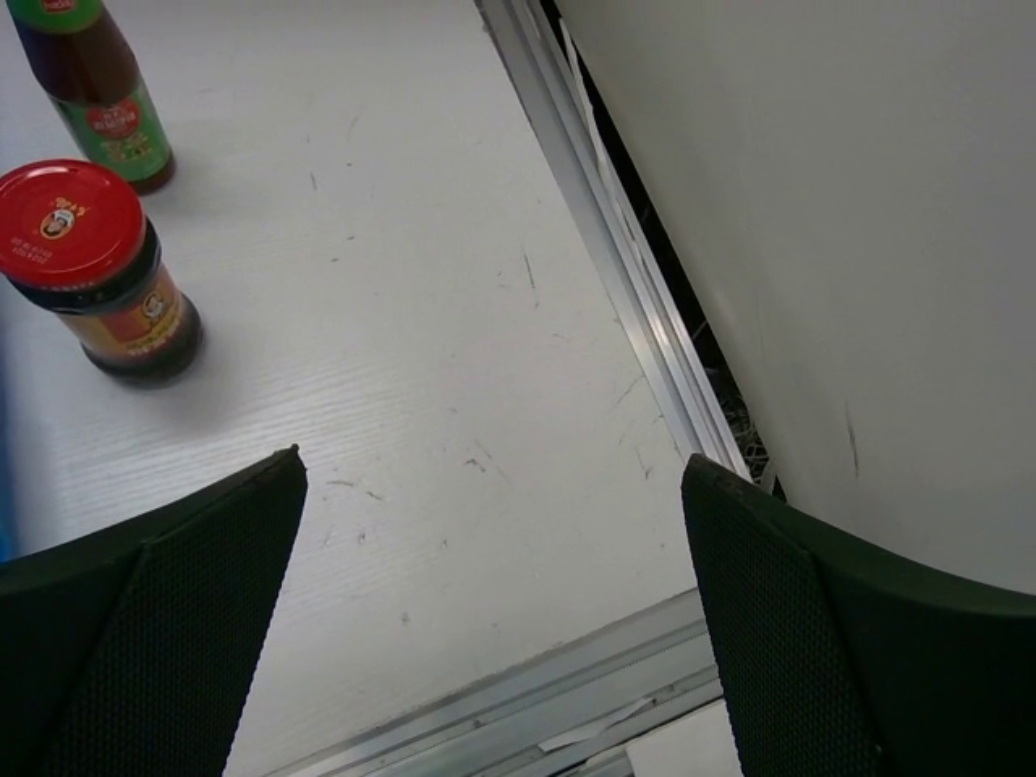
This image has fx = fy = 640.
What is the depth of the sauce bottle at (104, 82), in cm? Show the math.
True size ≈ 5.0 cm
Endpoints: (57, 106), (137, 66)
Size in pixels = √((137 - 57)² + (106 - 66)²) = 89 px
Distance from the camera = focal length × true size / size in pixels = 640 × 5.0 / 89 = 36.0 cm
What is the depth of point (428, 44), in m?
0.539
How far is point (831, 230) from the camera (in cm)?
40.5
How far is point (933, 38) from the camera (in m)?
0.318
